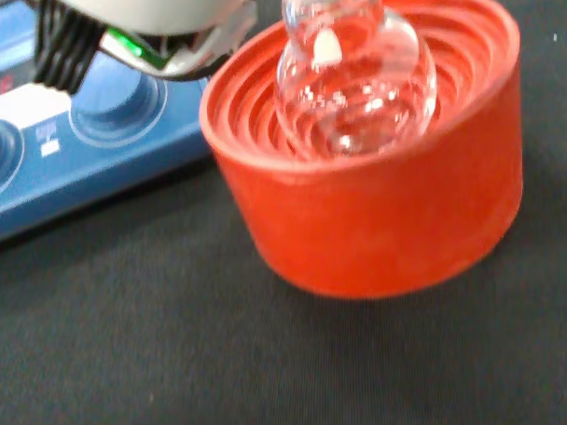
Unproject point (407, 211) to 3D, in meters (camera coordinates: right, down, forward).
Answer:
(0.032, 0.000, 0.146)

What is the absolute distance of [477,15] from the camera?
0.17 m

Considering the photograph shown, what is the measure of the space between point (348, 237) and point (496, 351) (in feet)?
0.16

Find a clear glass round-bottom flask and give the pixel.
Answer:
[354, 81]

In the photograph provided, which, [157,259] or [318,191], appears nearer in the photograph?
[318,191]

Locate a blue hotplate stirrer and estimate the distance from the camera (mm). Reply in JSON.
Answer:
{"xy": [74, 155], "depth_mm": 225}

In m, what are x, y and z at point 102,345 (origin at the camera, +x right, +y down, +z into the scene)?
(-0.059, 0.043, 0.187)

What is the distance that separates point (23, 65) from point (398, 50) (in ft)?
0.57

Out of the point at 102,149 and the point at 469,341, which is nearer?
the point at 469,341

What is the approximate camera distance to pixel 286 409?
0.15 meters

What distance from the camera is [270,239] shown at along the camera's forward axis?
0.17 m

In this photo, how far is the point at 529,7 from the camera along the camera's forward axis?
0.26m

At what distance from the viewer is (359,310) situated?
16.7cm

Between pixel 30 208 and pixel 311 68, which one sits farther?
pixel 30 208

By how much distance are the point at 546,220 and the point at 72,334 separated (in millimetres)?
157

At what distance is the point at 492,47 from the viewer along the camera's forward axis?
16.1 cm

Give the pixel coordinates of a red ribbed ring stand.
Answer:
(380, 202)

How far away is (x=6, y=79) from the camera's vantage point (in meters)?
0.25

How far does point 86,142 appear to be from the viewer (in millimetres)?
227
